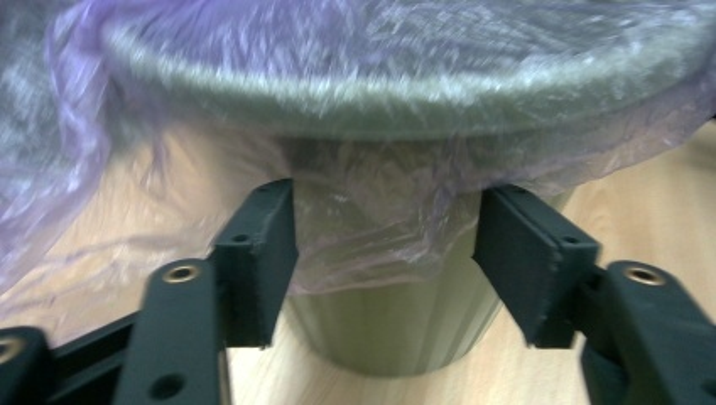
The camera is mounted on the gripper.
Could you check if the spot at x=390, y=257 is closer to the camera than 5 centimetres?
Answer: no
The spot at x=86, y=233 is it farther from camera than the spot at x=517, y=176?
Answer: yes
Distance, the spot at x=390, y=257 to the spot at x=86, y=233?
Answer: approx. 30.2 centimetres
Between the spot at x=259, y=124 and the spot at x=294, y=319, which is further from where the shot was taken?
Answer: the spot at x=294, y=319
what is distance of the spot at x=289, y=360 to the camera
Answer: approx. 23.5 centimetres
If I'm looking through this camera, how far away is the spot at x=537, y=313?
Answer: approx. 7.7 centimetres
